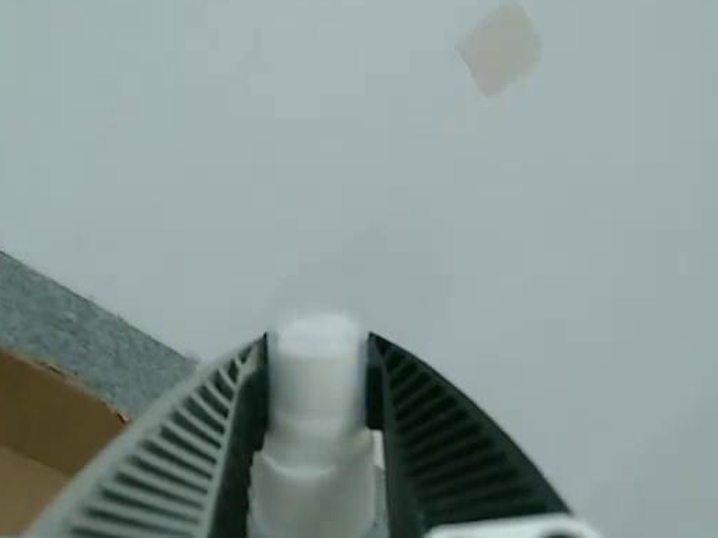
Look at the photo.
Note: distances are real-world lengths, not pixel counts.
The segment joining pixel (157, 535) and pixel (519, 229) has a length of 20.9 inches.
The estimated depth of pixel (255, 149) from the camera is 18.8 inches.
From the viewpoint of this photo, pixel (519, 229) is 22.6 inches away.
